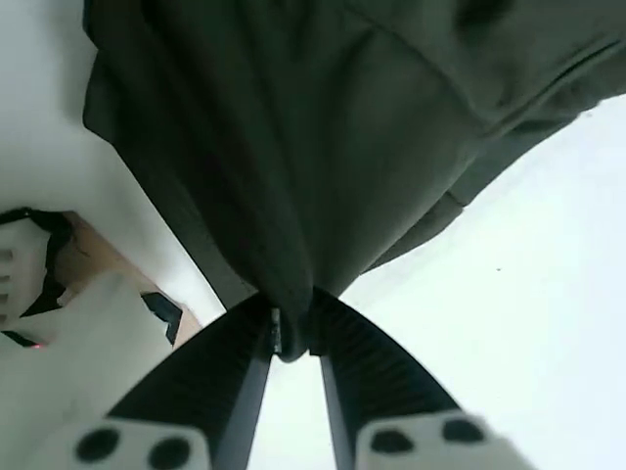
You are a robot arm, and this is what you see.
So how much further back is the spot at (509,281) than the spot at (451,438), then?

about 4.7in

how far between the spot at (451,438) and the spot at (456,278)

about 4.8in

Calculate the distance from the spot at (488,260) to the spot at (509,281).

about 0.6in

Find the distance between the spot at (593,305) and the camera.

about 8.0in

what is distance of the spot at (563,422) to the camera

about 9.1in

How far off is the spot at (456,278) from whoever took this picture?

about 7.4in

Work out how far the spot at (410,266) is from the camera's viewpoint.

about 7.2in

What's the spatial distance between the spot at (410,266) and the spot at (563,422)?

about 5.3in

